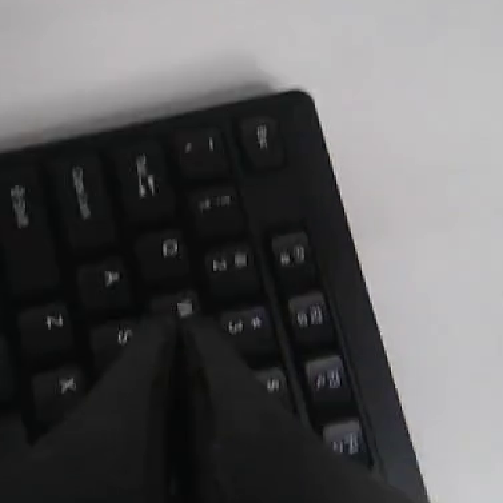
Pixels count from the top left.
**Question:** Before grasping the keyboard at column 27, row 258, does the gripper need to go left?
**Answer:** yep

